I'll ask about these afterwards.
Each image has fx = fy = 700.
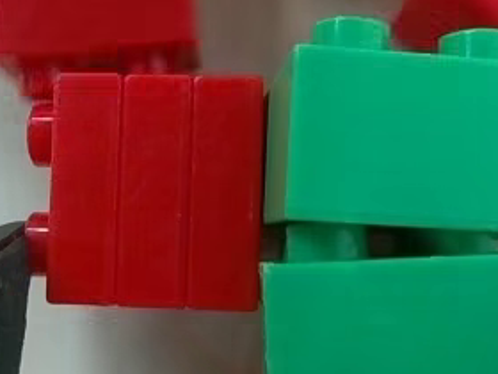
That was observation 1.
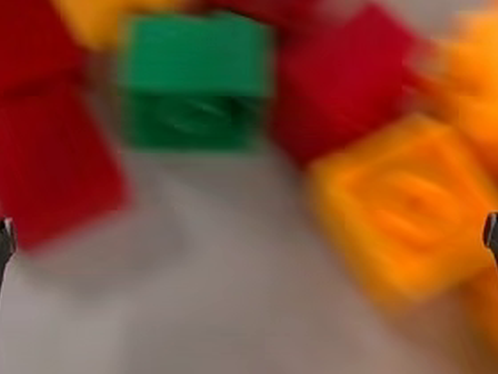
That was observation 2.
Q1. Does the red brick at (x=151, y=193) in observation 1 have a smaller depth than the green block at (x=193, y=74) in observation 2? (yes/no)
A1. Yes

